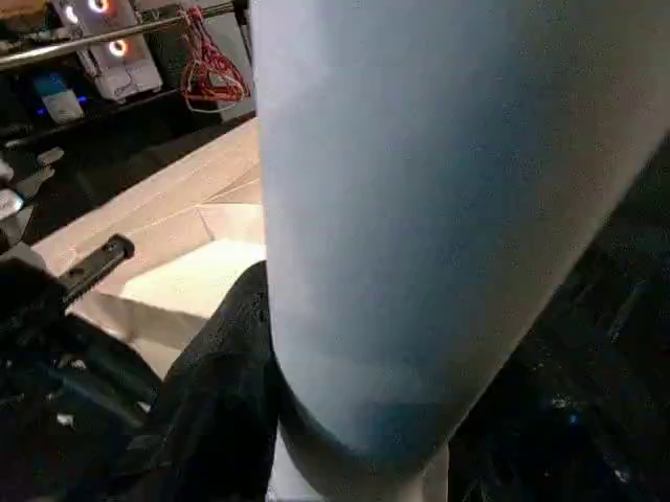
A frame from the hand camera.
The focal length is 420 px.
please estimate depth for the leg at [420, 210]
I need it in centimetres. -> Around 5 centimetres.
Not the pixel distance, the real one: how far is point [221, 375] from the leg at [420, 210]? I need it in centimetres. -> Around 4 centimetres.
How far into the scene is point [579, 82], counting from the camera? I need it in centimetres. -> Around 4 centimetres.
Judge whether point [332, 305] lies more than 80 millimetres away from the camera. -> No.
